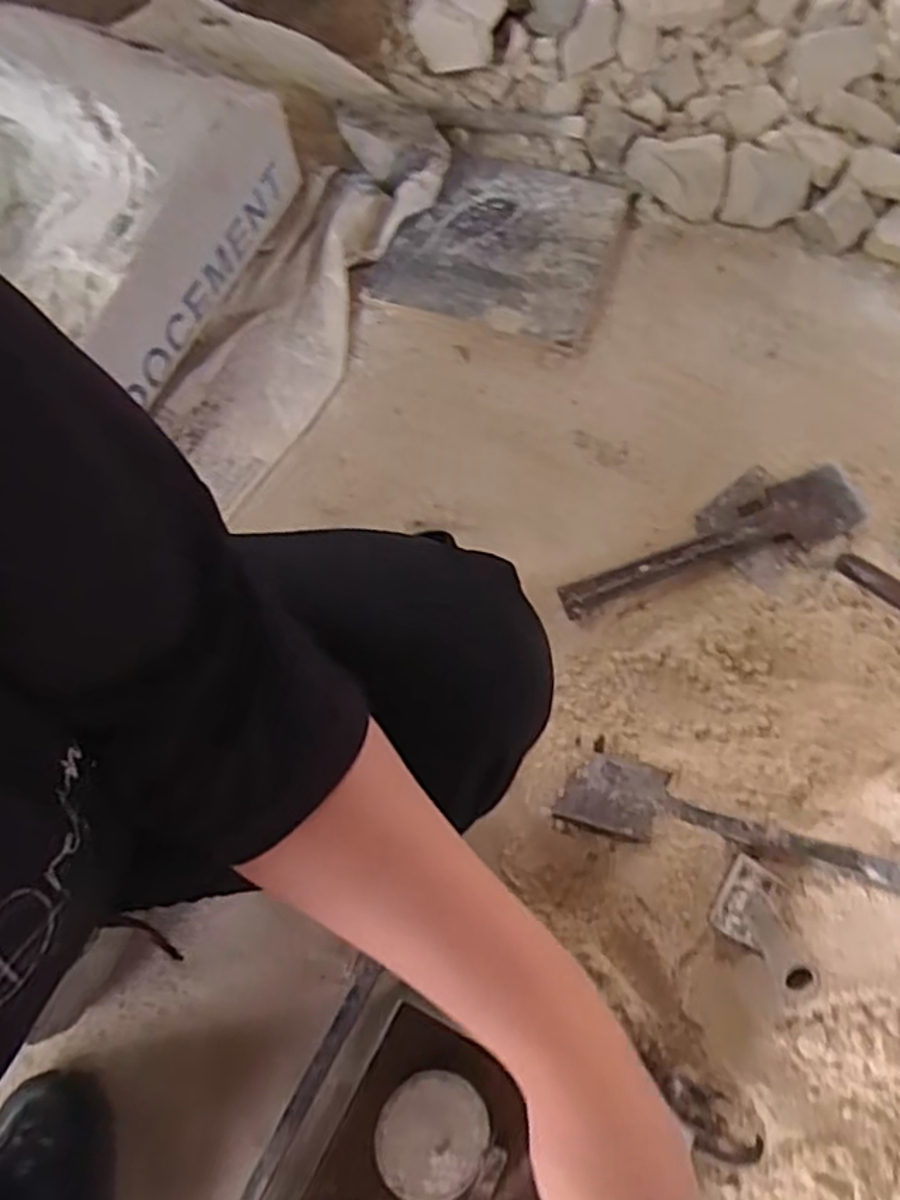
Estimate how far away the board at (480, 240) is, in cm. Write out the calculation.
Endpoints: (400, 228), (610, 283)
Actual size ≈ 25.4 cm
Size in the image = √((610 - 400)² + (283 - 228)²) = 217 px
Focal length ≈ 790 px
Distance from the camera = focal length · actual size / size in the image = 790 · 25.4 / 217 = 92.5 cm
